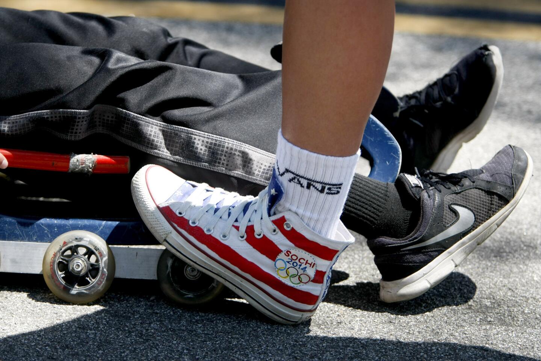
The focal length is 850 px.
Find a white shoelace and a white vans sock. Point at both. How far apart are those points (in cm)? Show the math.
White shoelace: at (225, 209), depth ≈ 106.7 cm
White vans sock: at (313, 185), depth ≈ 98.8 cm
Difference in the image plane ≈ 11.1 cm
Depth difference = 106.7 - 98.8 = 7.9 cm
Straight-line distance = √(difference in the image plane² + depth difference²) = √(11.1² + 7.9²) = 13.6 cm
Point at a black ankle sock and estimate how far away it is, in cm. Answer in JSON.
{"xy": [379, 209], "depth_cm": 110.4}
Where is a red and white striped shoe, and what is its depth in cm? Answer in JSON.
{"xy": [242, 241], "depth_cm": 104.5}
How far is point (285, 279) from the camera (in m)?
1.039
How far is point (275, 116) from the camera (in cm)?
114.9
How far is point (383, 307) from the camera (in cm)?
112.4
